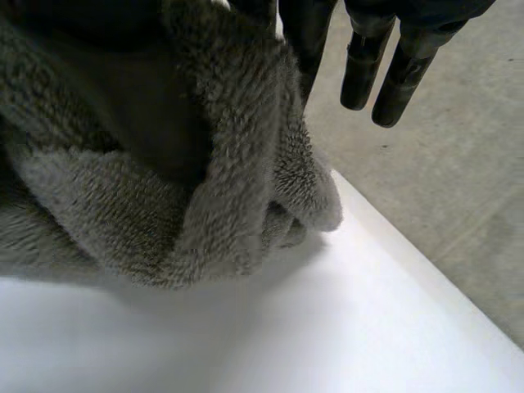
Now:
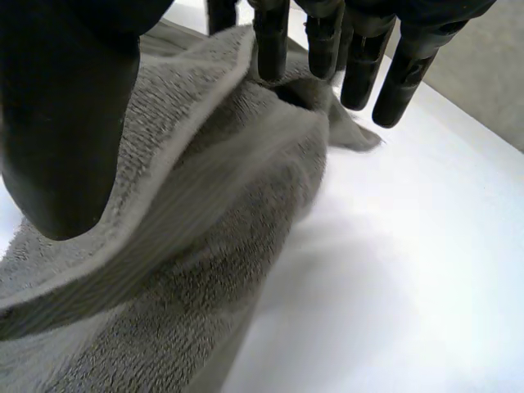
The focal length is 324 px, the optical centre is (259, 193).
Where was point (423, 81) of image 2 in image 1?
[358, 191]
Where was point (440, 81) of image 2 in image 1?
[376, 194]
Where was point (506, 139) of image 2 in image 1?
[450, 279]
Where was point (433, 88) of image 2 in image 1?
[369, 200]
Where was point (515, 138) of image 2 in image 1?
[460, 280]
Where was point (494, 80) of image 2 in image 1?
[437, 205]
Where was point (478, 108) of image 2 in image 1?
[418, 234]
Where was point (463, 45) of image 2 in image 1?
[404, 160]
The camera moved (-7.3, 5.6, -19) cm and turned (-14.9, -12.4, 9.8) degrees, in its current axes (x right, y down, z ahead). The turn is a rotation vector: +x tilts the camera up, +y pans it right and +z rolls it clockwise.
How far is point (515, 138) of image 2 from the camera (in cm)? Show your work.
Same point in image 1: (460, 280)
Lens distortion: small
Corrected for the turn = (460, 280) rotated by (14.9, 12.4, -9.8) degrees = (574, 154)
Parallax in x = 574 − 515 = 59 px
Pixels from centre = 574 − 259 = 315 px
Depth = (focal length × move right − pixels from centre × move ahead) ÷ parallax = (324 × (-7.3) − 315 × (-19)) ÷ 59 = (-2365.2 − (-5985)) ÷ 59 = 3619.8 ÷ 59 = 61.4 cm
